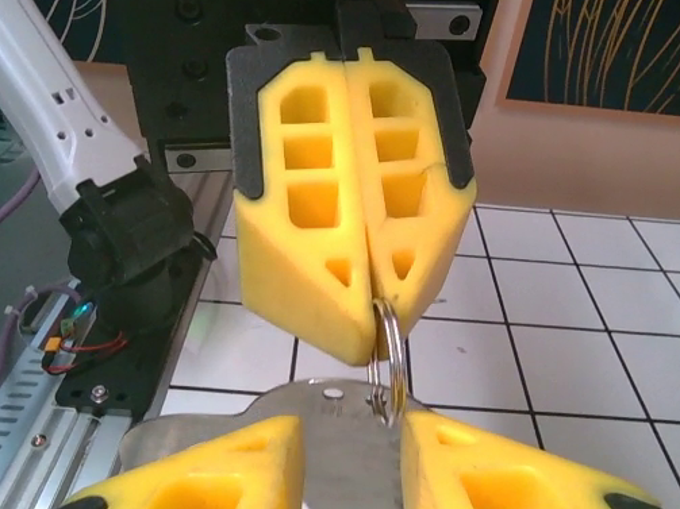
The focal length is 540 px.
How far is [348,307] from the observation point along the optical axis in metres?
0.100

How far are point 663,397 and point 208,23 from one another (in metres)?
0.491

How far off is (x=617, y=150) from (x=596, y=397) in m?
0.388

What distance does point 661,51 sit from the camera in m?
0.626

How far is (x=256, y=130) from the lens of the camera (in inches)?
4.32

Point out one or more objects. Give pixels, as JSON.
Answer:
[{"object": "keyring", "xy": [384, 355]}, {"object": "keys", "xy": [354, 469]}]

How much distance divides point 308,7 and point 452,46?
0.159ft

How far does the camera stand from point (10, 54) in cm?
35.2

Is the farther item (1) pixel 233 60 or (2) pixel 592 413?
(2) pixel 592 413

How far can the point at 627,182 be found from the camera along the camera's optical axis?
730 mm

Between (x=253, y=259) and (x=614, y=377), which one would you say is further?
(x=614, y=377)

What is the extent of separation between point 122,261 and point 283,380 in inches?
6.37

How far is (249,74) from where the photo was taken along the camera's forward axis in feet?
0.378

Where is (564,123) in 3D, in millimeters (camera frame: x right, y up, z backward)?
(290, 169, -683)

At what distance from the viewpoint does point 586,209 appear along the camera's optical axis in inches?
29.66

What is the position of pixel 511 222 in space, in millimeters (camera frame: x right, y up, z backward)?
(210, 40, -653)

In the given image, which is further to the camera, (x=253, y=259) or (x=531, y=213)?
(x=531, y=213)

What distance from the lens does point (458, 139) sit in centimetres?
11.7
